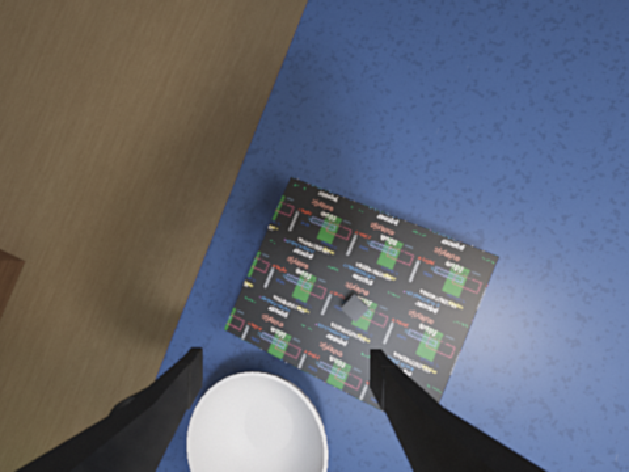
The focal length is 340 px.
Prompt: Say whether the box near (370, 262) sits closer to the lens than point (465, 49) does. Write 1 for yes and 0 for no.
Response: 1

Prompt: Say whether the block near (354, 308) sits closer to the lens than the bowl near (256, 428) does. Write 1 for yes and 0 for no.
Response: 1

Prompt: Say whether point (374, 445) sits closer to the lens than point (164, 206) does. Write 1 for yes and 0 for no.
Response: 1

Prompt: Say whether point (49, 270) sits closer to the lens than point (277, 178) does. Write 1 for yes and 0 for no.
Response: 0

Prompt: Say the depth of point (501, 334). Measure in millimeters. Digits only.
Response: 422

Prompt: Guess how far point (456, 207) is from the lens. Measure in millimeters. Digits only.
Response: 445

Prompt: how far away is the block near (354, 308) from the box near (370, 262)
Measure in millimeters. Digits only.
Response: 56

